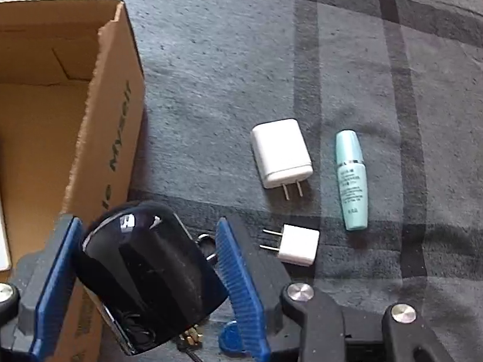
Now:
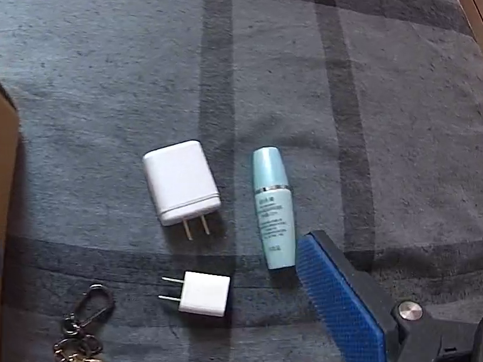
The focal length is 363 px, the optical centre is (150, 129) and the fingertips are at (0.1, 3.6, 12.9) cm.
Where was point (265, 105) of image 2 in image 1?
[345, 98]
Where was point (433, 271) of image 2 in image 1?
[471, 250]
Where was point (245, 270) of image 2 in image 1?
[327, 229]
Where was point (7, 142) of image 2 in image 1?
[138, 107]
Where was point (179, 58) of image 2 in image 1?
[277, 54]
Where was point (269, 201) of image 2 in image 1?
[350, 172]
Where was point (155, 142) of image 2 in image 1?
[259, 119]
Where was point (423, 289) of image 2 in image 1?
[462, 264]
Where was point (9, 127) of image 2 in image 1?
[140, 95]
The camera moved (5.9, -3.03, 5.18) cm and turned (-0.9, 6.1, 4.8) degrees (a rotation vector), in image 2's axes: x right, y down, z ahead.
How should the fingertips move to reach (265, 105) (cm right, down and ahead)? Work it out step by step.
In image 1: (345, 98)
Lens distortion: too large to triangulate
Estimated depth ≈ 28.2 cm
Right of the camera ≈ 9.3 cm
Down from the camera ≈ -1.9 cm
Offset = (right, down, depth) − fingertips = (9.3, -1.9, 28.2) − (0.1, 3.6, 12.9) = (9.2, -5.5, 15.3) cm
Would closing now pinch that exact spot? no
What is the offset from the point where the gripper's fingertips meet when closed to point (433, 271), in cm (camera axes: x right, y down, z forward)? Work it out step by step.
In image 1: (471, 250)
Lens distortion: too large to triangulate
Estimated depth ≈ 21.8 cm
Right of the camera ≈ 23.8 cm
Down from the camera ≈ 11.9 cm
Offset = (right, down, depth) − fingertips = (23.8, 11.9, 21.8) − (0.1, 3.6, 12.9) = (23.7, 8.3, 8.9) cm
Would closing now pinch that exact spot? no
